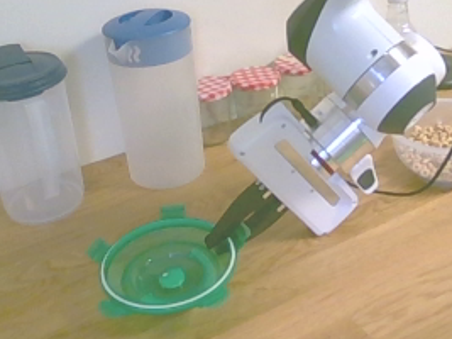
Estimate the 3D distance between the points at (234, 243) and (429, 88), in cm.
30.2
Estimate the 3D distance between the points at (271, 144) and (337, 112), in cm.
8.9
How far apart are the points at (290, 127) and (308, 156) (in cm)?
5.2
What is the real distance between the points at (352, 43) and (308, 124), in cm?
13.2
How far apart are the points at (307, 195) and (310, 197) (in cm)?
0.6
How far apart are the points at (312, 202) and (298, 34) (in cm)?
22.3
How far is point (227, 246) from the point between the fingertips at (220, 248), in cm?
0.9
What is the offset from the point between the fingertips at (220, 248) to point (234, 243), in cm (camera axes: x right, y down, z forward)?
1.7, -0.7, -0.4
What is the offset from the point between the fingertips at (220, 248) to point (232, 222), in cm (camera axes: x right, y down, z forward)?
1.5, -3.3, -0.9
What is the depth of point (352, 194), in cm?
82.9
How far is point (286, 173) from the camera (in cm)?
78.5
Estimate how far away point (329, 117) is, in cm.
78.3
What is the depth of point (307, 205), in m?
0.818
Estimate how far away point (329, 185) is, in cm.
82.3
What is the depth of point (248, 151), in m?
0.749
